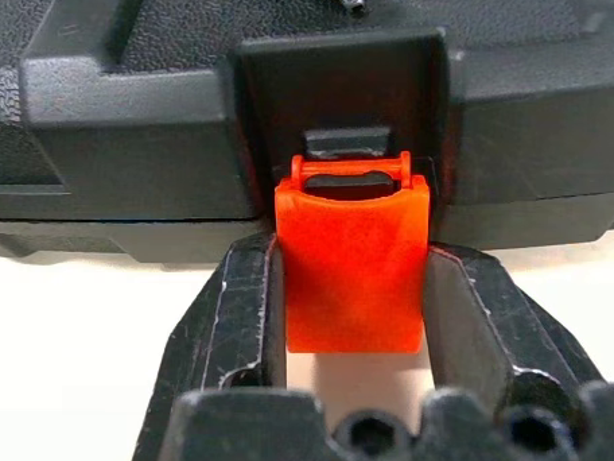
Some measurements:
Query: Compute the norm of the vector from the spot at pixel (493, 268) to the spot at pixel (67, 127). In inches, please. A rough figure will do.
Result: Around 3 in, point to point.
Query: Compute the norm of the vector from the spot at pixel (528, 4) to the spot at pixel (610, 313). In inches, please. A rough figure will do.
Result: Around 3 in, point to point.
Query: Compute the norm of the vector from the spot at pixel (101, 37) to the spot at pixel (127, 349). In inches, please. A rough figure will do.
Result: Around 3 in, point to point.
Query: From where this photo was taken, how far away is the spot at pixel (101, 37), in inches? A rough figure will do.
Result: Close to 3 in.
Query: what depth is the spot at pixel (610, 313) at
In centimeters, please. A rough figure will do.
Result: Roughly 11 cm from the viewpoint.
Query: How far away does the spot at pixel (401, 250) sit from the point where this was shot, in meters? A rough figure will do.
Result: It's 0.09 m away.
